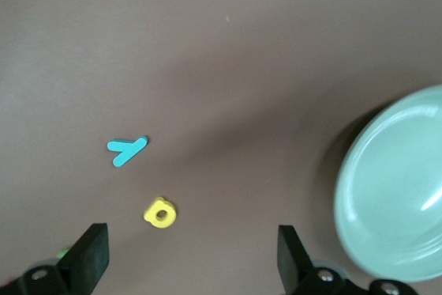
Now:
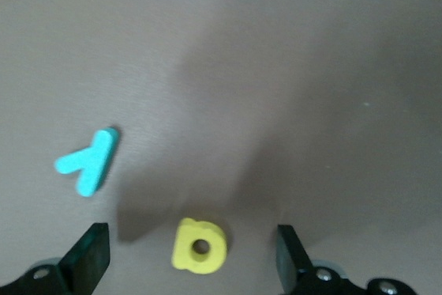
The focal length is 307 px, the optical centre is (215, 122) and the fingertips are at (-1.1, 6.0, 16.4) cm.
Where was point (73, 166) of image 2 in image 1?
[118, 148]
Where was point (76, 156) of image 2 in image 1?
[122, 144]
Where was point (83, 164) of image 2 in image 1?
[123, 149]
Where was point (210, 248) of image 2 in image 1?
[167, 215]
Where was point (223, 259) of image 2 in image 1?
[173, 221]
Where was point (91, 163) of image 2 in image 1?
[128, 150]
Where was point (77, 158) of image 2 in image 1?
[122, 145]
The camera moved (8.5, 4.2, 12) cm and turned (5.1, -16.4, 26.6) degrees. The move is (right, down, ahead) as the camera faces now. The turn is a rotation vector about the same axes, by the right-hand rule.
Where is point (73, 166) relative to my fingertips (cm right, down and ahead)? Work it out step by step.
Same point in image 1: (118, 148)
Lens distortion: small
Corrected for the turn = (118, 148) rotated by (-5.1, 16.4, -26.6) degrees = (232, 194)
Disparity in x = 232 − 73 = 159 px
Pixels from centre = 232 − 215 = 17 px
Depth = (focal length × move right − pixels from centre × move ahead) / disparity = (307 × 8.5 − 17 × 12) / 159 = (2609.5 − 204) / 159 = 2405.5 / 159 = 15.1 cm
Right of the camera = (x − centre x) × depth / focal length = (73 − 215) × 15.1 / 307 = -7.0 cm
Down from the camera = (y − centre y) × depth / focal length = (166 − 122) × 15.1 / 307 = 2.2 cm
Offset = (right, down, depth) − fingertips = (-7.0, 2.2, 15.1) − (-1.1, 6.0, 16.4) = (-5.9, -3.8, -1.3) cm
Between the fingers? no
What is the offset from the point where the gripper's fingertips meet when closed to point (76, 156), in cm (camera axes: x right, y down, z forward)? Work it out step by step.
Same point in image 1: (122, 144)
Lens distortion: small
Corrected for the turn = (122, 144) rotated by (-5.1, 16.4, -26.6) degrees = (234, 188)
Disparity in x = 234 − 76 = 158 px
Pixels from centre = 234 − 215 = 19 px
Depth = (focal length × move right − pixels from centre × move ahead) / disparity = (307 × 8.5 − 19 × 12) / 158 = (2609.5 − 228) / 158 = 2381.5 / 158 = 15.1 cm
Right of the camera = (x − centre x) × depth / focal length = (76 − 215) × 15.1 / 307 = -6.8 cm
Down from the camera = (y − centre y) × depth / focal length = (156 − 122) × 15.1 / 307 = 1.7 cm
Offset = (right, down, depth) − fingertips = (-6.8, 1.7, 15.1) − (-1.1, 6.0, 16.4) = (-5.7, -4.3, -1.3) cm
Between the fingers? no
